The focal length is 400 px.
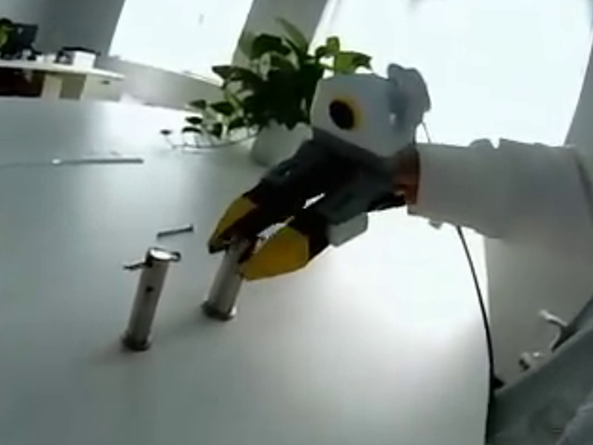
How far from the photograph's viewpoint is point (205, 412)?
0.191 m

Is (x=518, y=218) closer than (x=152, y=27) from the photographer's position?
Yes

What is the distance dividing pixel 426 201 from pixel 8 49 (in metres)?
3.788

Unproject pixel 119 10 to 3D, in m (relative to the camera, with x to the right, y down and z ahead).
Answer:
(-1.765, -2.480, 3.698)

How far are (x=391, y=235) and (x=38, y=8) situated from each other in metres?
5.559

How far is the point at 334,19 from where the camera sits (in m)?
2.693

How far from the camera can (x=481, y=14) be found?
222.8cm

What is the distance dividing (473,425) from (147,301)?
28.6 cm

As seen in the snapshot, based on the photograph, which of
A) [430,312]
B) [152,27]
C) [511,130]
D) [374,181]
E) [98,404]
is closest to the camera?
[98,404]

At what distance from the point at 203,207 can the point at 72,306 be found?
28.0 centimetres

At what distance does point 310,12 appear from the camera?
8.797 feet

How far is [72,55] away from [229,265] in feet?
12.678

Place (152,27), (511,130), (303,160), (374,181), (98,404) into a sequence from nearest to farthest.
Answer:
1. (98,404)
2. (374,181)
3. (303,160)
4. (511,130)
5. (152,27)

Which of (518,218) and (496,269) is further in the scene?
(496,269)

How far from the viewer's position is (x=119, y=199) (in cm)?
41.3

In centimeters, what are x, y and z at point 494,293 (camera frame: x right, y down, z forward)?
(126.8, 37.4, 228.0)

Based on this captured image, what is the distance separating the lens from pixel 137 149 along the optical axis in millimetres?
663

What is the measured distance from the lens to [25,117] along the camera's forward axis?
65.0 centimetres

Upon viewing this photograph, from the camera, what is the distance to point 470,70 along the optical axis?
2.323 m

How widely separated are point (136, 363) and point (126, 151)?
505 millimetres

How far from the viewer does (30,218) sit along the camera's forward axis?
0.982ft

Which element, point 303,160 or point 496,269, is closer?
point 303,160

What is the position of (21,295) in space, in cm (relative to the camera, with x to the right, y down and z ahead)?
(-17.4, 4.1, 20.7)
